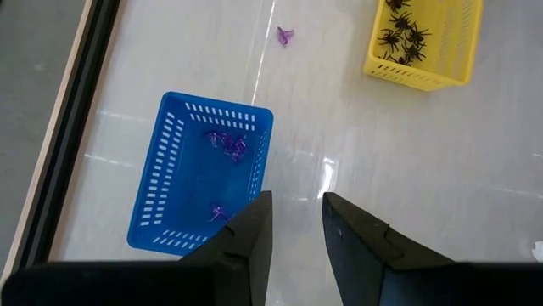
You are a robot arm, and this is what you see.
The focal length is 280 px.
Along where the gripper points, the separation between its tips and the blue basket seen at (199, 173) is 193 millimetres.
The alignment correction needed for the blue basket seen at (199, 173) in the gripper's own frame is 96 millimetres left and 72 millimetres down.
